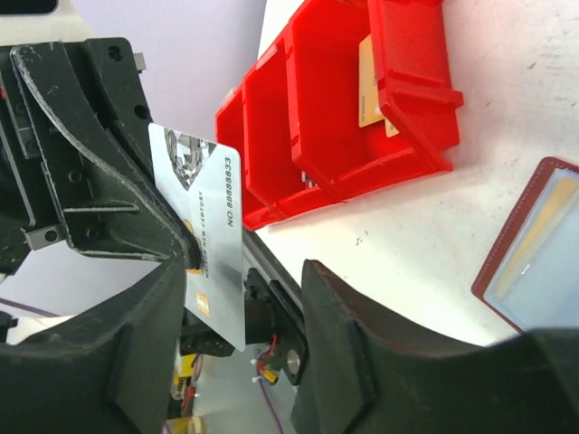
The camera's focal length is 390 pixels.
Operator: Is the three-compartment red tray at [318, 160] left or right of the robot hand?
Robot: Right, that's it.
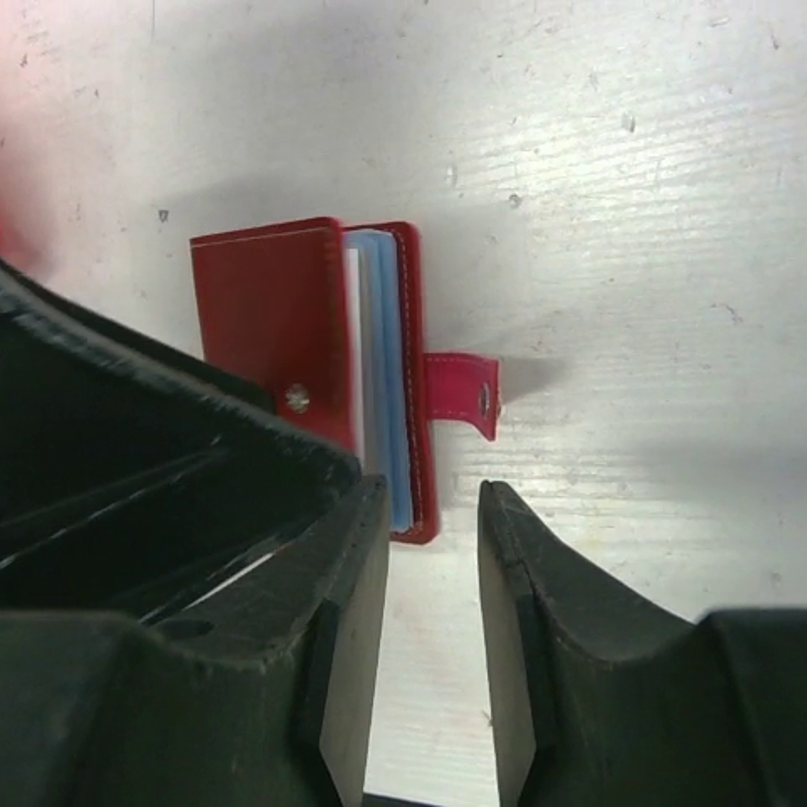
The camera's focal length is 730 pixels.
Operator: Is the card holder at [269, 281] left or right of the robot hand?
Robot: Left, that's it.
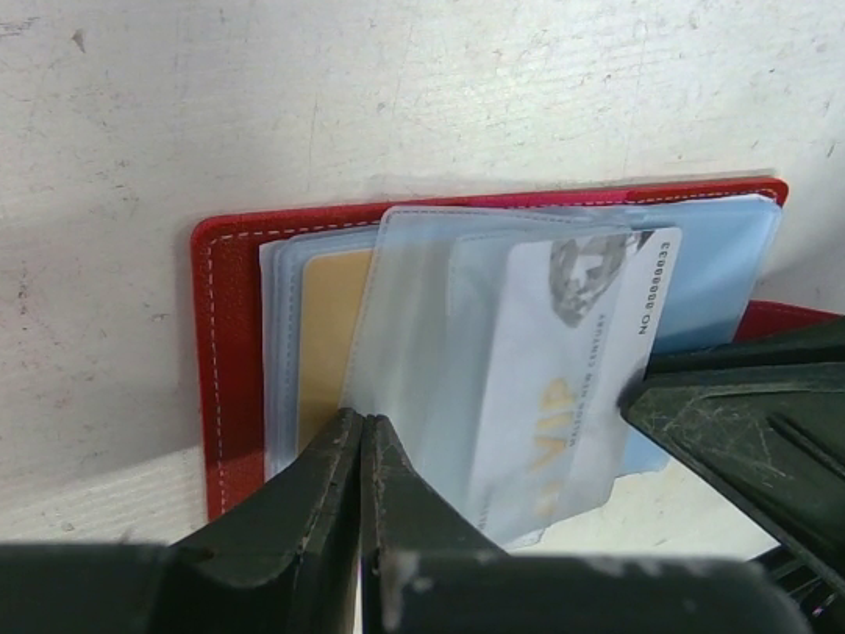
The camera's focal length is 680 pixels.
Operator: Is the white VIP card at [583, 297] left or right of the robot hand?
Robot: Right, that's it.
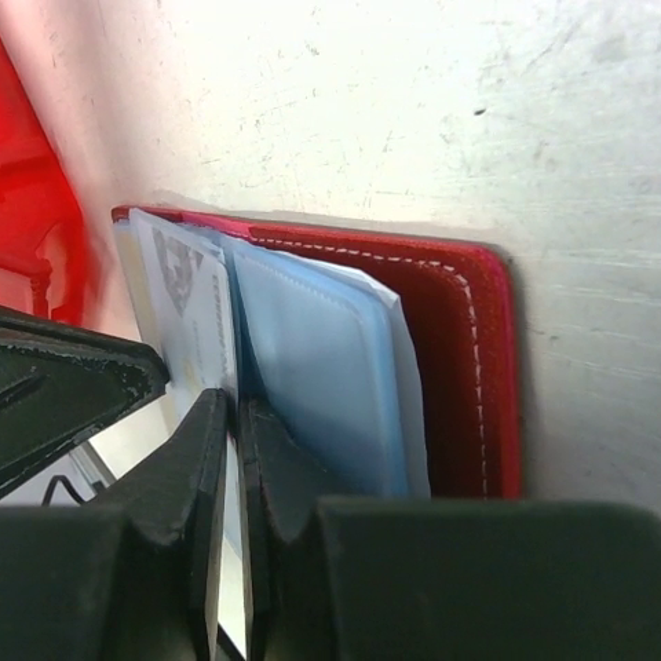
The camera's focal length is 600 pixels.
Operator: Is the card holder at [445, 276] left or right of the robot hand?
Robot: Right, that's it.
